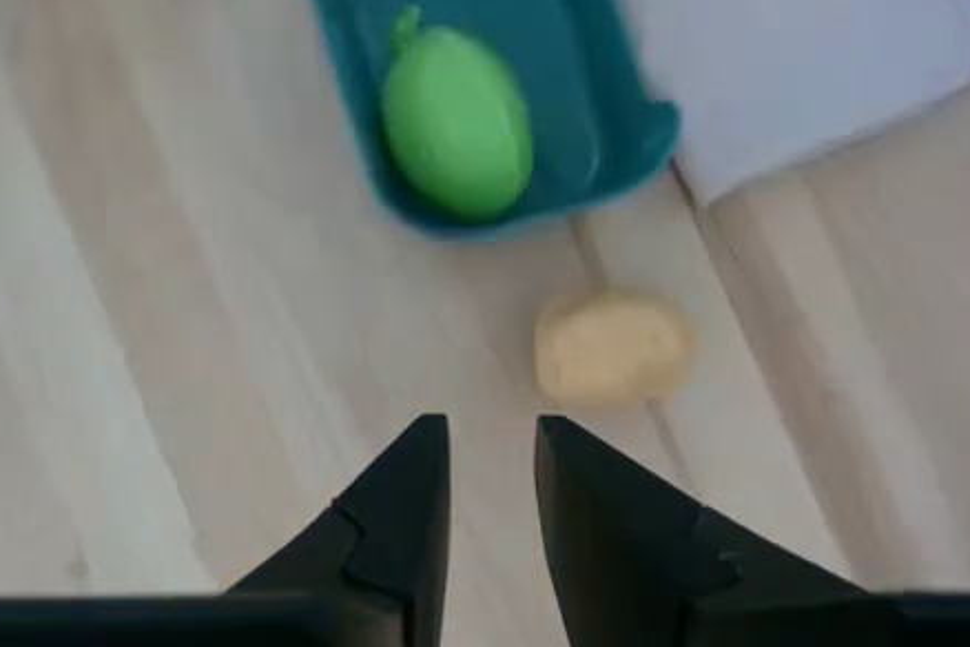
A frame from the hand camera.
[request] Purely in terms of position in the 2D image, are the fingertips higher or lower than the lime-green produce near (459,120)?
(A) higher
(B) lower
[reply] (B) lower
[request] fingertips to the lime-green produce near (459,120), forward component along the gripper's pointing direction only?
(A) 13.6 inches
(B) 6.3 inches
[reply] (B) 6.3 inches
